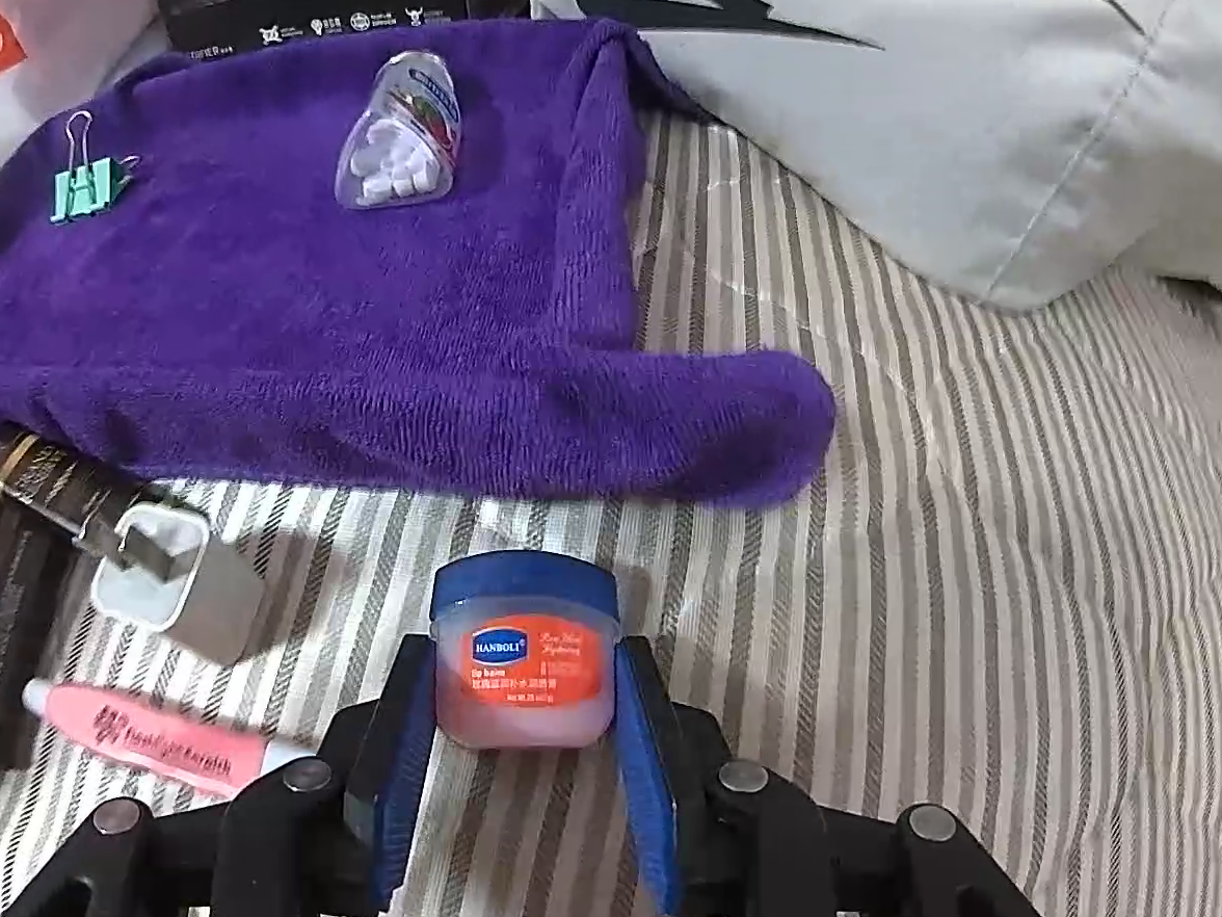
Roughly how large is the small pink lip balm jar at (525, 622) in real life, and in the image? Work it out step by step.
Actual span ~ 3.6 cm
Endpoints: (524, 551), (527, 747)
Apparent span = sqrt((527 - 524)**2 + (747 - 551)**2) = 196 px
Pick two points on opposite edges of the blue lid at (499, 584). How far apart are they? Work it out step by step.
Actual span ~ 3.4 cm
Endpoints: (433, 585), (615, 584)
Apparent span = sqrt((615 - 433)**2 + (585 - 584)**2) = 182 px
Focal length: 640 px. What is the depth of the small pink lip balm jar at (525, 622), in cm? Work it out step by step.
Distance from the camera = focal length * actual span / apparent span = 640 * 3.6 / 196 = 11.8 cm
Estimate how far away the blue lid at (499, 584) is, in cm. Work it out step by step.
Distance from the camera = focal length * actual span / apparent span = 640 * 3.4 / 182 = 12.0 cm
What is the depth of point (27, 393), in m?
0.132
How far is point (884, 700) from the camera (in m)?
0.117
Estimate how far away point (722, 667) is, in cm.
12.4
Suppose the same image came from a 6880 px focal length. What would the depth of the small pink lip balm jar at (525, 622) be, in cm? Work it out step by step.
Distance from the camera = focal length * actual span / apparent span = 6880 * 3.6 / 196 = 126.4 cm
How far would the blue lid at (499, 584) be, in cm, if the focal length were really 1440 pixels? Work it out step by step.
Distance from the camera = focal length * actual span / apparent span = 1440 * 3.4 / 182 = 26.9 cm
